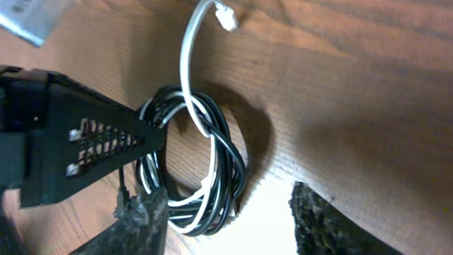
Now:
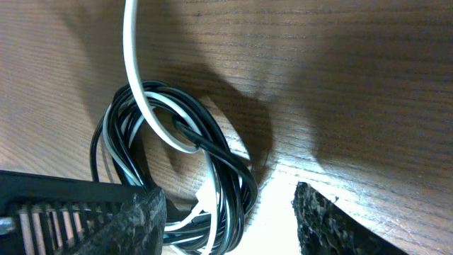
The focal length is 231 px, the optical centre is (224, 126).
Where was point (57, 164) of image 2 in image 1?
hidden
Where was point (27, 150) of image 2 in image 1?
hidden
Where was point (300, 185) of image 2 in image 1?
on the gripper
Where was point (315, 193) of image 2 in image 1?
on the gripper
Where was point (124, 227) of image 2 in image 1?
on the gripper
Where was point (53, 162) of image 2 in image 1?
hidden
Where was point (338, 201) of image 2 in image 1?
hidden
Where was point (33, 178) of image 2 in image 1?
on the gripper
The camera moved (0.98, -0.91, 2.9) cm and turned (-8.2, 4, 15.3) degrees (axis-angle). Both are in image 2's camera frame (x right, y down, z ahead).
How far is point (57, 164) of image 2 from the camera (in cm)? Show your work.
In image 1: hidden, so can't triangulate
Depth by eye ≈ 22.3 cm
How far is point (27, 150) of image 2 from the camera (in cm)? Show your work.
In image 1: hidden, so can't triangulate
Depth by eye ≈ 24.7 cm
